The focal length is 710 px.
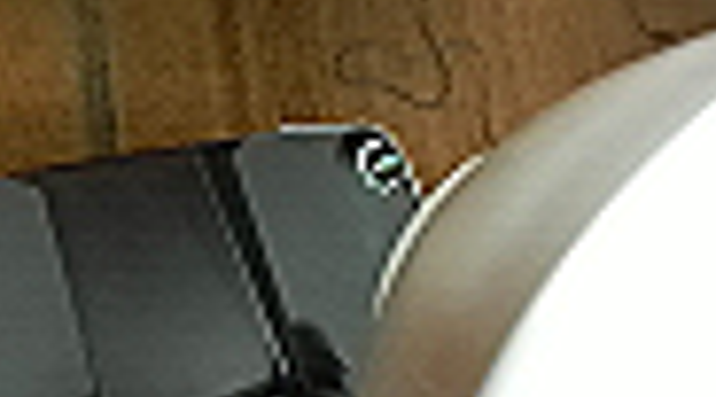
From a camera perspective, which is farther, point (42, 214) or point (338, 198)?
point (338, 198)

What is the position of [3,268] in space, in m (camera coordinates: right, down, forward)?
(-0.267, 0.054, 0.504)

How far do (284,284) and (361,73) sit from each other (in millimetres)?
606

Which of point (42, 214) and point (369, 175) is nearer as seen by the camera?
point (42, 214)

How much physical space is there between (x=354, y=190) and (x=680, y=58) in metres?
0.627

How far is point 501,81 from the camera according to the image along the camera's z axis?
144.4cm

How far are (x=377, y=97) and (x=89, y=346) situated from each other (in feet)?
2.469

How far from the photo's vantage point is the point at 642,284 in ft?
0.365

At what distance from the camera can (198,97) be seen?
97.7 centimetres

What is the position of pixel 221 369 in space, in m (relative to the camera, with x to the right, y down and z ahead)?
(-0.124, 0.155, 0.639)

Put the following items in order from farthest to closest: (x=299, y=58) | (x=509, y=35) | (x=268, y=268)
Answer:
(x=509, y=35) → (x=299, y=58) → (x=268, y=268)

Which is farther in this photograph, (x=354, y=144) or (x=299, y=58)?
(x=299, y=58)

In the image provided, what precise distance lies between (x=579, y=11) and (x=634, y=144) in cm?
169.6

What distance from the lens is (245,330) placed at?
667 millimetres

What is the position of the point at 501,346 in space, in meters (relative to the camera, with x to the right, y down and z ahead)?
(0.020, 0.021, 0.105)

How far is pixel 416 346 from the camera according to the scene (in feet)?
0.392

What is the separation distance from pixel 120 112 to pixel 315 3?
16.33 inches

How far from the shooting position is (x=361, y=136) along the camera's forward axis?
31.22 inches

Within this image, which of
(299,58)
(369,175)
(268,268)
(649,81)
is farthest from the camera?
(299,58)

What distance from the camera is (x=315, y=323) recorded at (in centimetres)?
67.9

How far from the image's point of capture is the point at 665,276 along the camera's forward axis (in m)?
0.113

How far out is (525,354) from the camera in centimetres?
10.4

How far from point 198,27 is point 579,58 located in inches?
37.63
